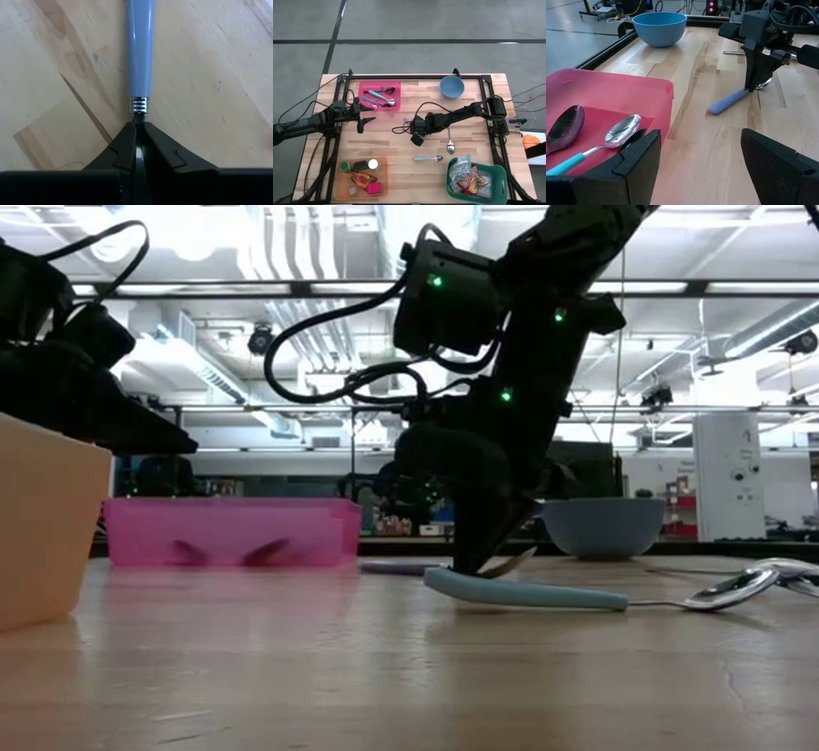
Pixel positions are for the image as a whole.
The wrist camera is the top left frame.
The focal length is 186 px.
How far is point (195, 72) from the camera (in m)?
0.110
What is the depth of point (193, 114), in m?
0.108
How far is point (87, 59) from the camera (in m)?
0.108
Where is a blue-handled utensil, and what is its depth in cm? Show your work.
Location: (139, 51)
Edge pixels: (127, 61), (152, 61)
Size in pixels = 152 - 127 = 25 px
Physical size ≈ 1.4 cm
Distance from the camera = focal length * physical size / size in pixels = 186 * 1.4 / 25 = 10.4 cm
